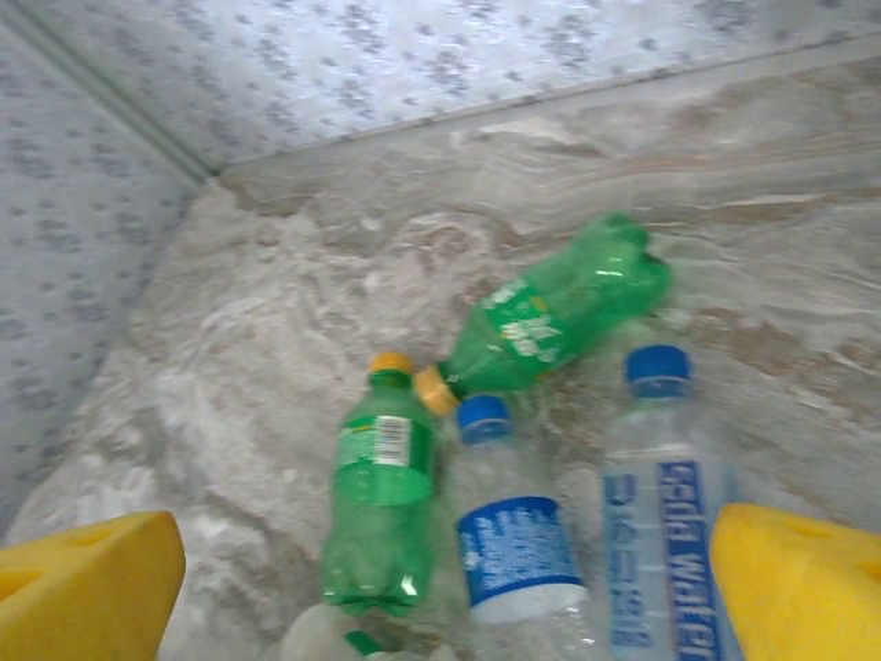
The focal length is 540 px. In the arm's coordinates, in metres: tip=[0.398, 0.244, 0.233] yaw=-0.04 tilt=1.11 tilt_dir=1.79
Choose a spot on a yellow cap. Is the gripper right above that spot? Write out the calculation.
Yellow cap: pixel (430, 384)
Going straight down, the gripper lands at: (637, 621)
Error right in the image ≈ -0.096 m
Error up in the image ≈ 0.134 m
Image right, in the arm's axes = (cos(yaw), sin(yaw)) = (cos(-0.04), sin(-0.04)) = (0.999, -0.040)
Image up, in the arm's axes = (-sin(yaw), cos(yaw)) = (0.040, 0.999)
Move = error right · image right + error up · image up = -0.096 · (0.999, -0.040) + 0.134 · (0.040, 0.999) = (-0.091, 0.138) m
Target = tip + move = (0.398, 0.244) + (-0.091, 0.138) = (0.307, 0.382) m
Distance to move = √((-0.091)² + 0.138²) = 0.165 m
Lined up (within 0.02 m)? 0.165 ≥ 0.02, so no
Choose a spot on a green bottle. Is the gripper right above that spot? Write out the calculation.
Green bottle: pixel (552, 313)
Going straight down, the gripper lands at: (637, 621)
Error right in the image ≈ -0.013 m
Error up in the image ≈ 0.151 m
Image right, in the arm's axes = (cos(yaw), sin(yaw)) = (cos(-0.04), sin(-0.04)) = (0.999, -0.040)
Image up, in the arm's axes = (-sin(yaw), cos(yaw)) = (0.040, 0.999)
Move = error right · image right + error up · image up = -0.013 · (0.999, -0.040) + 0.151 · (0.040, 0.999) = (-0.007, 0.151) m
Target = tip + move = (0.398, 0.244) + (-0.007, 0.151) = (0.391, 0.395) m
Distance to move = √((-0.007)² + 0.151²) = 0.151 m
Lined up (within 0.02 m)? 0.151 ≥ 0.02, so no
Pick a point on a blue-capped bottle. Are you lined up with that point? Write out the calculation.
Blue-capped bottle: pixel (668, 475)
Going straight down, the gripper lands at: (637, 621)
Error right in the image ≈ 0.024 m
Error up in the image ≈ 0.053 m
Image right, in the arm's axes = (cos(yaw), sin(yaw)) = (cos(-0.04), sin(-0.04)) = (0.999, -0.040)
Image up, in the arm's axes = (-sin(yaw), cos(yaw)) = (0.040, 0.999)
Move = error right · image right + error up · image up = 0.024 · (0.999, -0.040) + 0.053 · (0.040, 0.999) = (0.026, 0.052) m
Target = tip + move = (0.398, 0.244) + (0.026, 0.052) = (0.424, 0.296) m
Distance to move = √(0.026² + 0.052²) = 0.058 m
Lined up (within 0.02 m)? 0.058 ≥ 0.02, so no
